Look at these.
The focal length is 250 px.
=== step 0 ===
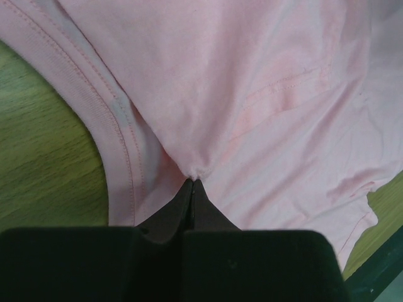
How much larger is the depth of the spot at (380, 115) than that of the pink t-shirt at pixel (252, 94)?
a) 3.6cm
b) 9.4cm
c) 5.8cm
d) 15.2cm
b)
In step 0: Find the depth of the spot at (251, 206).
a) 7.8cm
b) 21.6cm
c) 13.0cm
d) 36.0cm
b)
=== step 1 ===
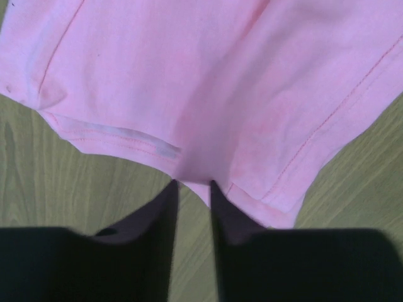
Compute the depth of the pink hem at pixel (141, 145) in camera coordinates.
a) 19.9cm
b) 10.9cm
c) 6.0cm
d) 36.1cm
a)
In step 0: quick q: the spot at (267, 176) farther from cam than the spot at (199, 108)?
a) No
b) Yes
b)
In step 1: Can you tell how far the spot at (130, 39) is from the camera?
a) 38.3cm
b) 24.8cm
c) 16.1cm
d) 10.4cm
c)
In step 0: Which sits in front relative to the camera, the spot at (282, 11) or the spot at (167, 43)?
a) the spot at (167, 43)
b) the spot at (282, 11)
a)
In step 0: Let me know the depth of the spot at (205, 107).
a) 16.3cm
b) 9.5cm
a)
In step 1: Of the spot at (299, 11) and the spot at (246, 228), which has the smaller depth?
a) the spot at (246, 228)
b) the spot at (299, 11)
a)
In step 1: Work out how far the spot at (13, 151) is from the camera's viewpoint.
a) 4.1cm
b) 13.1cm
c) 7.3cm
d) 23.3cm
d)
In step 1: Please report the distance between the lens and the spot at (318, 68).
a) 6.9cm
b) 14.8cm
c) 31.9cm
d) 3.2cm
b)
